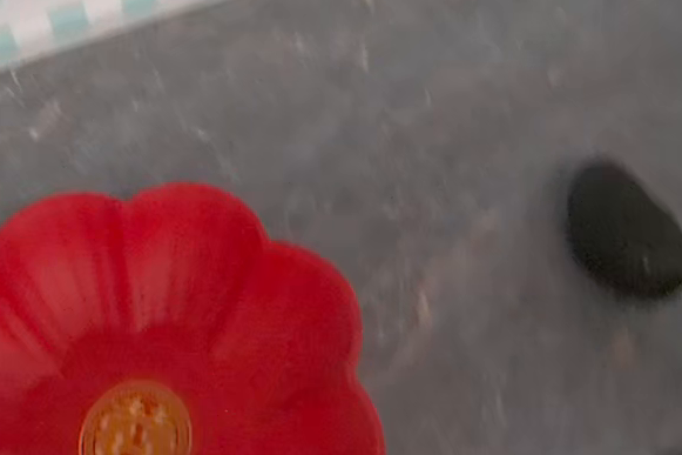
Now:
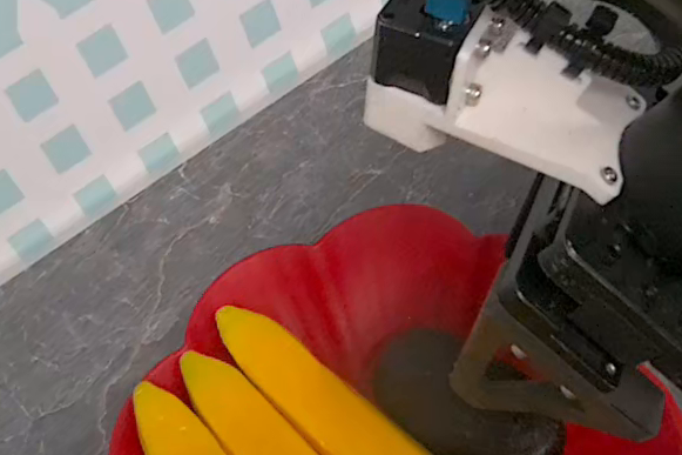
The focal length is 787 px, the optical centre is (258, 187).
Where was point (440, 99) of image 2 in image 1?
moved
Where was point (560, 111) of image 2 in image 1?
moved
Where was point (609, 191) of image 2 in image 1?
moved
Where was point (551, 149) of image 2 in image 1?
moved
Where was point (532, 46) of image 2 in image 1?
moved
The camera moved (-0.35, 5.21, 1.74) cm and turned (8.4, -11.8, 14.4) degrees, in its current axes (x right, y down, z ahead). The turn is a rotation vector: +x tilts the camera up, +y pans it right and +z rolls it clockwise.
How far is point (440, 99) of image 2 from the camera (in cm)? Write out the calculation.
Same point in image 1: it moved, so can't triangulate
Depth ~ 25.8 cm
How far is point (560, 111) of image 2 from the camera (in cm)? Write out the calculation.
Same point in image 1: it moved, so can't triangulate
Depth ~ 24.0 cm
